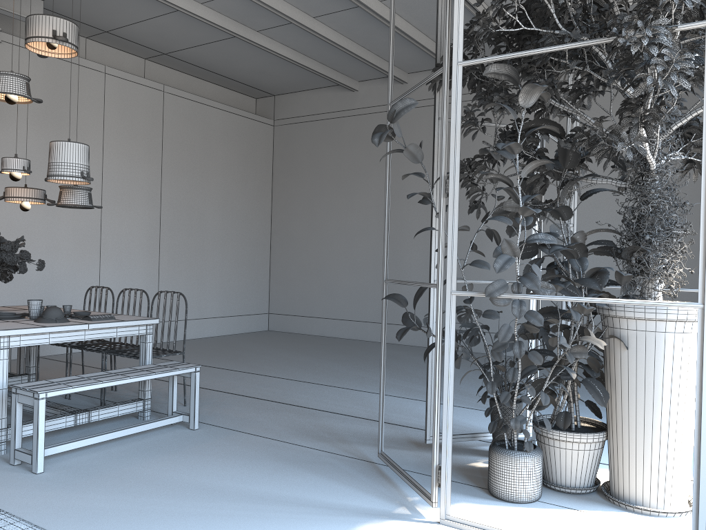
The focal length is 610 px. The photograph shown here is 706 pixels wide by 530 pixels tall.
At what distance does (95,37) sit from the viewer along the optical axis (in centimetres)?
854

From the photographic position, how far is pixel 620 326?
3256mm

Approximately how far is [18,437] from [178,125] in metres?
6.58

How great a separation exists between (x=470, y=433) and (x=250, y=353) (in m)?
4.69

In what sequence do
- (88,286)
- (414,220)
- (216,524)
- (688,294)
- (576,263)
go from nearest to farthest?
1. (216,524)
2. (576,263)
3. (688,294)
4. (88,286)
5. (414,220)

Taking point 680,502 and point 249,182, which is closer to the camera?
point 680,502

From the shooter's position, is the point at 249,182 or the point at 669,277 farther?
the point at 249,182

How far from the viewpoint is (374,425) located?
189 inches

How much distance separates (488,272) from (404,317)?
5673 millimetres

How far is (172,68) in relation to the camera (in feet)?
32.3

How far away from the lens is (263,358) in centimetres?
798

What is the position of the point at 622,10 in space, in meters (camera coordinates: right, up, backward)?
(1.56, 1.48, -3.55)

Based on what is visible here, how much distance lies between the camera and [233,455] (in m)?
3.96

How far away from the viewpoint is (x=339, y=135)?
10.5 meters

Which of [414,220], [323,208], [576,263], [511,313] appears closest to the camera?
[576,263]

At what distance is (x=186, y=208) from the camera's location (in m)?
9.57

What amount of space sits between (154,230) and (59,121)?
200 cm

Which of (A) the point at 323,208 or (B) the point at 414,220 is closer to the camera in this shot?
(B) the point at 414,220

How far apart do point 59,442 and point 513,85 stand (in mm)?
3750

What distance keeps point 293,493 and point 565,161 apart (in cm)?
242

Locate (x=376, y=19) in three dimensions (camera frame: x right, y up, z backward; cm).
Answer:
(30, 307, -765)

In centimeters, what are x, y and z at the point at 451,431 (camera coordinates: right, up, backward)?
(48, -81, -299)

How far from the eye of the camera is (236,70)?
32.2ft
